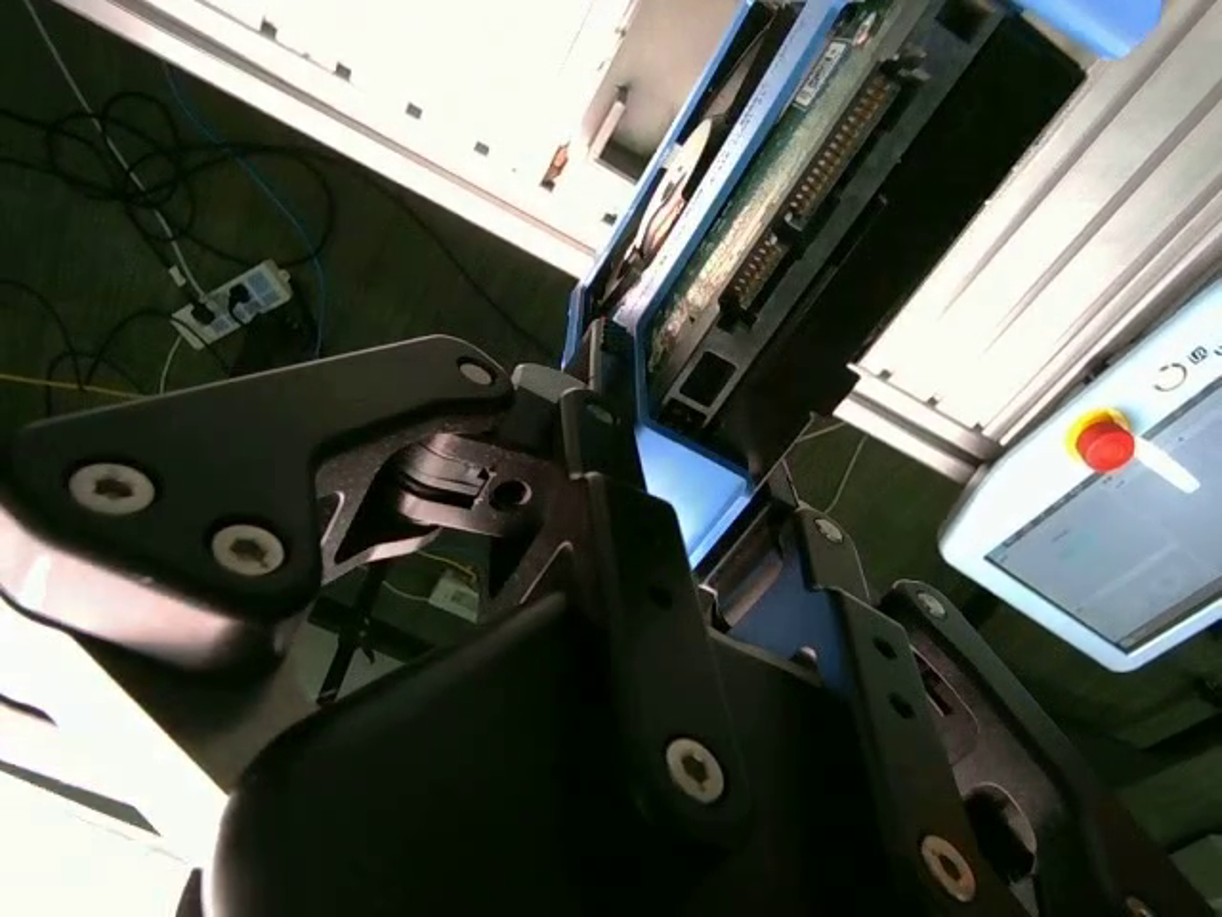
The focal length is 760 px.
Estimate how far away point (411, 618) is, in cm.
176.0
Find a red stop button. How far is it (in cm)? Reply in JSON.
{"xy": [1104, 444], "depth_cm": 43.8}
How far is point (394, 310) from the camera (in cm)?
136.2
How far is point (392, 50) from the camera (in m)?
0.385
